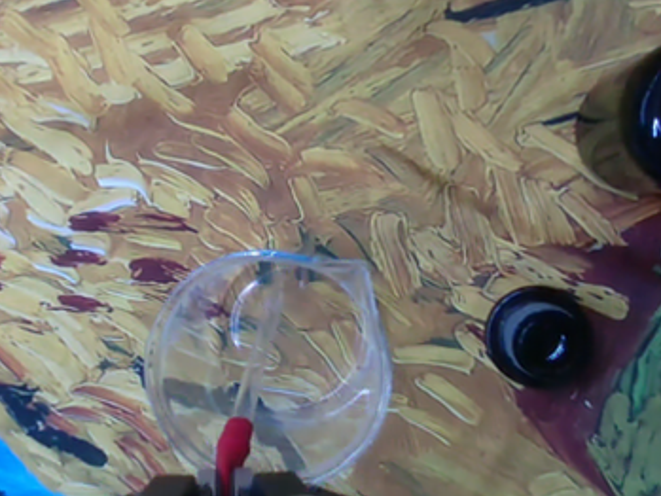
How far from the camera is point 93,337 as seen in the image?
406 millimetres

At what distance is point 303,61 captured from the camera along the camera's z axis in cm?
39.3

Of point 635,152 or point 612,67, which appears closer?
point 635,152

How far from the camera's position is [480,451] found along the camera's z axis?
0.401m

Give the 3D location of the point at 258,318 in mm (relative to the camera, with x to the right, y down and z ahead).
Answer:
(-34, 34, 402)

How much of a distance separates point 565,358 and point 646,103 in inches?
4.80

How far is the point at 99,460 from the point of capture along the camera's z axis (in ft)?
1.339

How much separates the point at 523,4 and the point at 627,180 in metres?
0.090

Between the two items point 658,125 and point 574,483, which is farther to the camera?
point 574,483

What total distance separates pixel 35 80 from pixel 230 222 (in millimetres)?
117

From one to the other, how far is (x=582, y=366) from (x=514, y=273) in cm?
5.0

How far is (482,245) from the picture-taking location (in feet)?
1.300

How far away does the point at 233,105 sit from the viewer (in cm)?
39.8

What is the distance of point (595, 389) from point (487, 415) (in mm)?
48

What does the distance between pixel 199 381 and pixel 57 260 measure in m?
0.091

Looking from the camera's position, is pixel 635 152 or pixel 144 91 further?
pixel 144 91

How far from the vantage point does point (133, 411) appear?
0.407 metres

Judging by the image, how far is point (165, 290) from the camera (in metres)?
0.403

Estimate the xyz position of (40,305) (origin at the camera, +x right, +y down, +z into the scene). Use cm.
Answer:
(-14.1, 2.8, 40.6)

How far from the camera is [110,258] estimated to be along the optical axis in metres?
0.403

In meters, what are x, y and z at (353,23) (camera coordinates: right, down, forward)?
(0.010, -0.101, 0.391)
